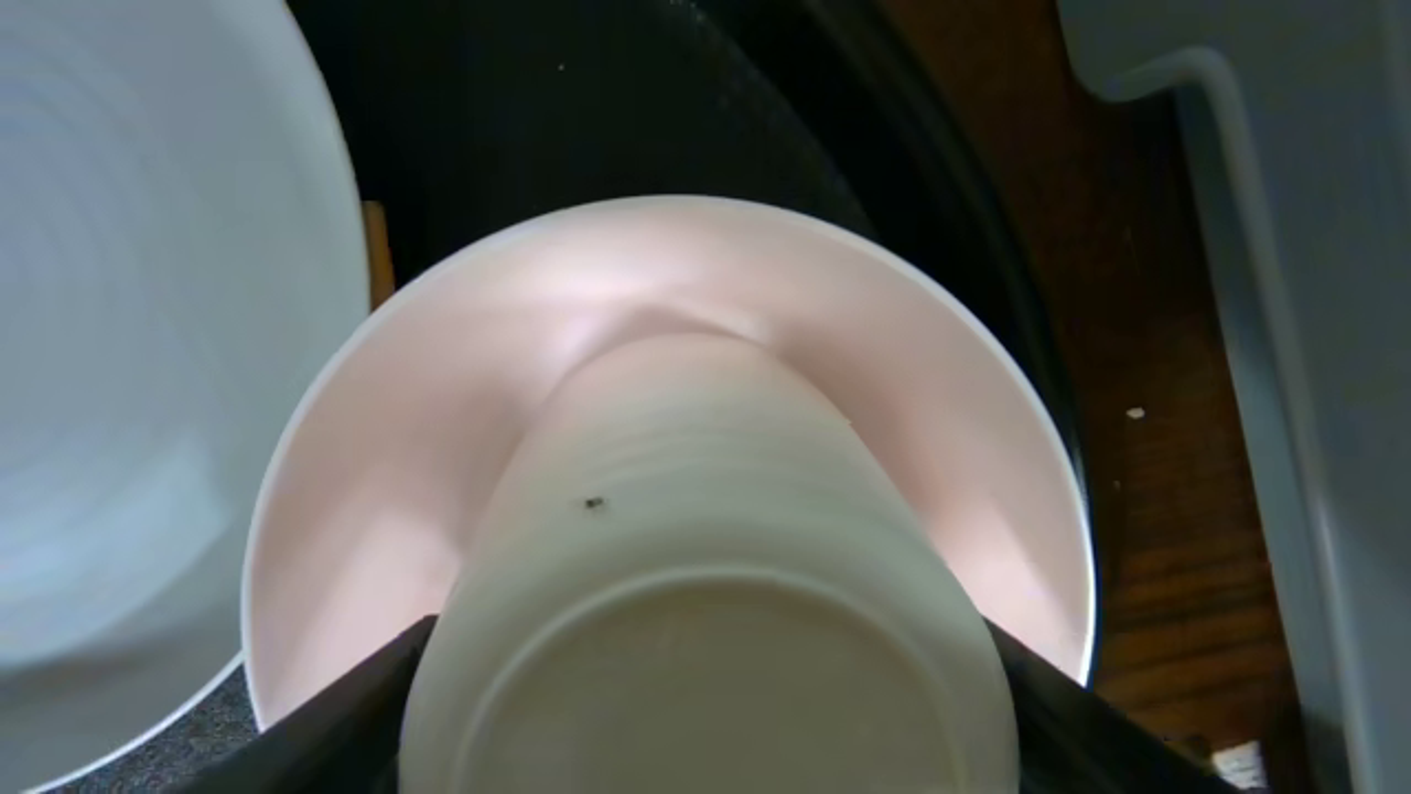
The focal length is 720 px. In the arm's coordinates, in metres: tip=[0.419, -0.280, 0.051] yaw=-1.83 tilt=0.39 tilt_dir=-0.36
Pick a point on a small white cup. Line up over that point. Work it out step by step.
Small white cup: at (717, 550)
Going straight down, the gripper lands at: (699, 651)
Error right in the image: about 0.001 m
Error up in the image: about 0.023 m
Image right, in the arm's axes = (cos(yaw), sin(yaw)) = (cos(-1.83), sin(-1.83)) = (-0.256, -0.967)
Image up, in the arm's axes = (-sin(yaw), cos(yaw)) = (0.967, -0.256)
Move = error right * image right + error up * image up = 0.001 * (-0.256, -0.967) + 0.023 * (0.967, -0.256) = (0.022, -0.007) m
New position = tip + move = (0.419, -0.280) + (0.022, -0.007) = (0.441, -0.287) m
Length of the move = sqrt(0.022^2 + (-0.007)^2) = 0.023 m
Lined up before moving (within 0.02 m)? 0.023 >= 0.02, so no
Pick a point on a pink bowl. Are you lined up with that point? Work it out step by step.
Pink bowl: at (397, 462)
Going straight down, the gripper lands at: (699, 651)
Error right in the image: about -0.047 m
Error up in the image: about 0.023 m
Image right, in the arm's axes = (cos(yaw), sin(yaw)) = (cos(-1.83), sin(-1.83)) = (-0.256, -0.967)
Image up, in the arm's axes = (-sin(yaw), cos(yaw)) = (0.967, -0.256)
Move = error right * image right + error up * image up = -0.047 * (-0.256, -0.967) + 0.023 * (0.967, -0.256) = (0.034, 0.040) m
New position = tip + move = (0.419, -0.280) + (0.034, 0.040) = (0.453, -0.240) m
Length of the move = sqrt(0.034^2 + 0.040^2) = 0.052 m
Lined up (within 0.02 m)? 0.052 >= 0.02, so no
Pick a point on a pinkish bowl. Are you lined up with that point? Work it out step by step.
Pinkish bowl: at (660, 263)
Going straight down, the gripper lands at: (699, 651)
Error right in the image: about -0.006 m
Error up in the image: about 0.053 m
Image right, in the arm's axes = (cos(yaw), sin(yaw)) = (cos(-1.83), sin(-1.83)) = (-0.256, -0.967)
Image up, in the arm's axes = (-sin(yaw), cos(yaw)) = (0.967, -0.256)
Move = error right * image right + error up * image up = -0.006 * (-0.256, -0.967) + 0.053 * (0.967, -0.256) = (0.053, -0.008) m
New position = tip + move = (0.419, -0.280) + (0.053, -0.008) = (0.472, -0.288) m
Length of the move = sqrt(0.053^2 + (-0.008)^2) = 0.054 m
Lined up (within 0.02 m)? 0.054 >= 0.02, so no
